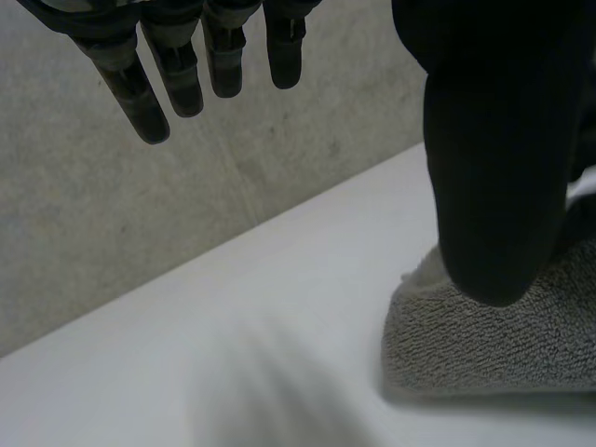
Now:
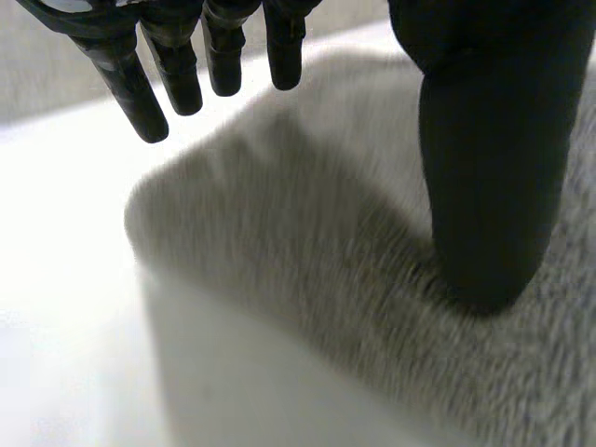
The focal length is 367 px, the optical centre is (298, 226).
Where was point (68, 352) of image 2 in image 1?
out of view
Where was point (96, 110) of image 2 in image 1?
[211, 260]
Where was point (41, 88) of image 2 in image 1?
[166, 249]
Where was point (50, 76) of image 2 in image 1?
[173, 238]
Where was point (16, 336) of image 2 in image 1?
out of view
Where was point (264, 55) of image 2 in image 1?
[340, 185]
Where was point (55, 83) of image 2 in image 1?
[177, 243]
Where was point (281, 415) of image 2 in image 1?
out of view
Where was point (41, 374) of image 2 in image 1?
out of view
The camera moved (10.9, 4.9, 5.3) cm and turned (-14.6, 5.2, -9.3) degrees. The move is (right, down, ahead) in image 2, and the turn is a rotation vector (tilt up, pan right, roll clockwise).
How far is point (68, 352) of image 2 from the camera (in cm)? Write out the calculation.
In image 1: out of view, so can't triangulate
Depth ≈ 28.8 cm
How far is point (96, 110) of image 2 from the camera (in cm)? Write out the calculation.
In image 1: (211, 260)
Lens distortion: small
Corrected for the turn = (211, 260) rotated by (14.6, -5.2, 9.3) degrees = (177, 148)
Disparity in x = 177 - 96 = 81 px
Pixels from centre = 177 - 298 = -121 px
Depth = (focal length · move right - pixels from centre · move ahead) / disparity = (367 · 10.9 - (-121) · 5.3) / 81 = (4000.3 - (-641.3)) / 81 = 4641.6 / 81 = 57.3 cm
